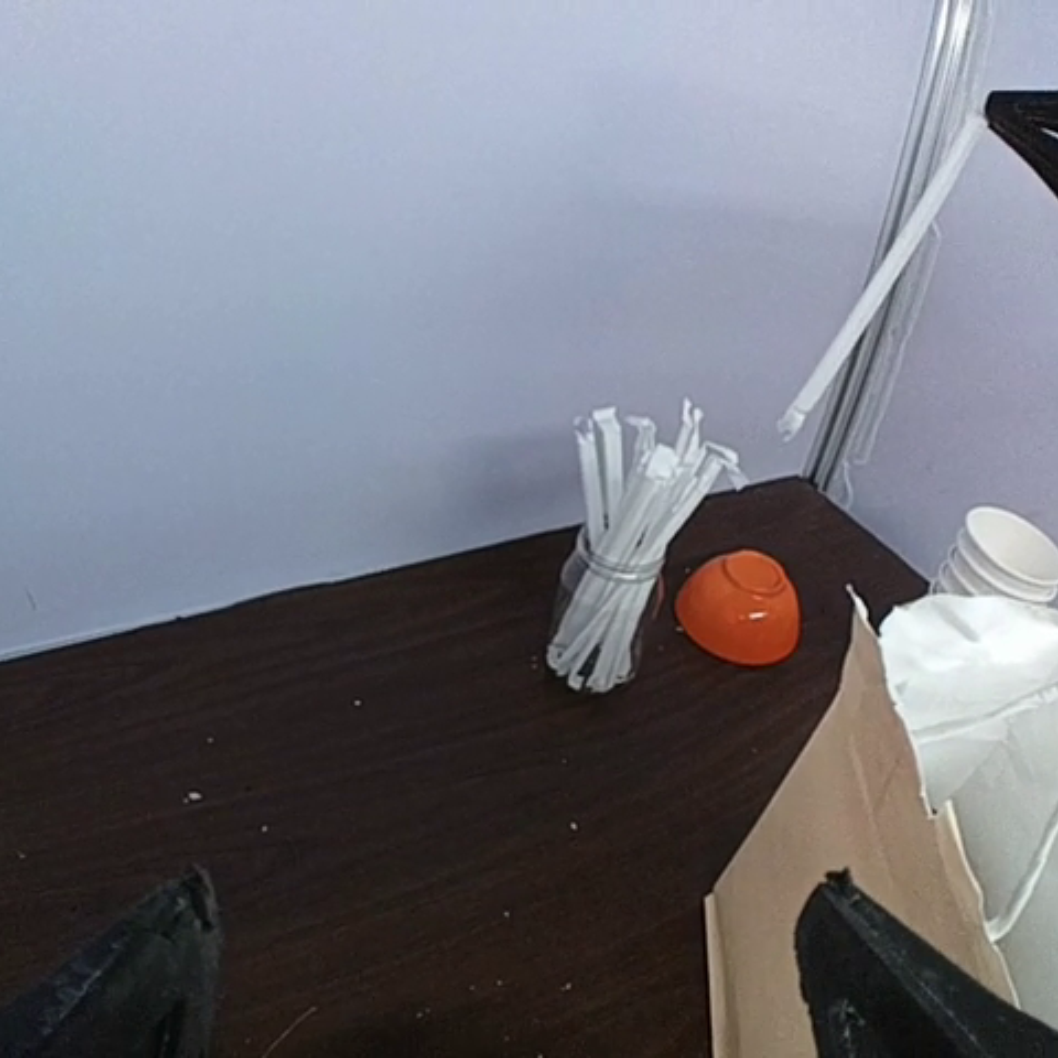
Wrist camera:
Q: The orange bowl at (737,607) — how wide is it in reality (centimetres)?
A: 10.7 cm.
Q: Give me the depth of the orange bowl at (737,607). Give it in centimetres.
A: 59.5 cm.
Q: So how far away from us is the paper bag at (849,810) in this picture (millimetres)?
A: 256 mm.
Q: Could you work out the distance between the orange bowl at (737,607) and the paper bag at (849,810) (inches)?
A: 13.7 in.
